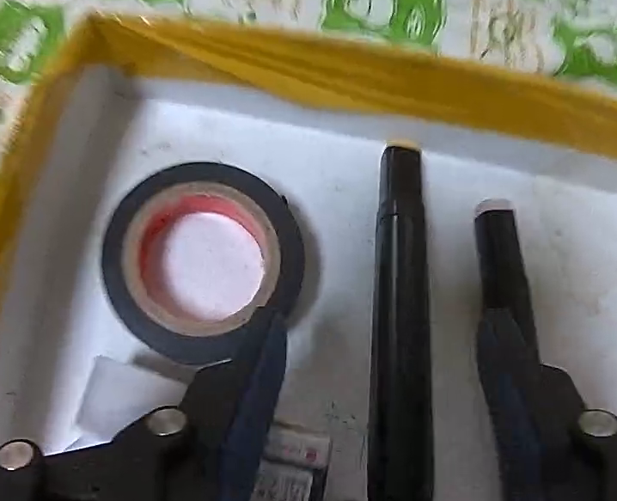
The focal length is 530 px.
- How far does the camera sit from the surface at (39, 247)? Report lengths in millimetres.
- 143 millimetres
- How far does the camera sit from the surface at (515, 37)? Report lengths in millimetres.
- 179 millimetres
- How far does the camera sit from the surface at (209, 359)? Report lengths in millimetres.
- 145 millimetres
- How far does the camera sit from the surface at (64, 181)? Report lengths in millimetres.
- 151 millimetres
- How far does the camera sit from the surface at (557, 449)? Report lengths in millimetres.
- 71 millimetres
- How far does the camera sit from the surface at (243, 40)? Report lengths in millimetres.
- 151 millimetres
